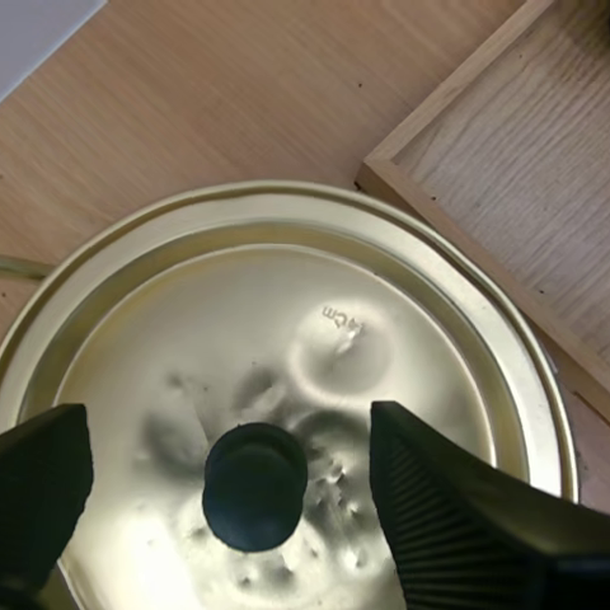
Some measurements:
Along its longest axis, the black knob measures 3.4 centimetres.
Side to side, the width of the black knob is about 2.4 centimetres.
